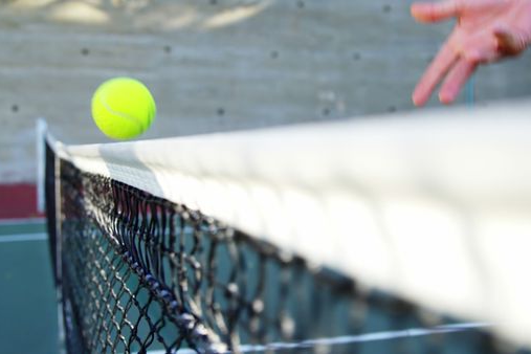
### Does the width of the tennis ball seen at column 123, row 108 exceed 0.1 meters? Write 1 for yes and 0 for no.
0

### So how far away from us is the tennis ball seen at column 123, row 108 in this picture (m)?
Approx. 1.168 meters

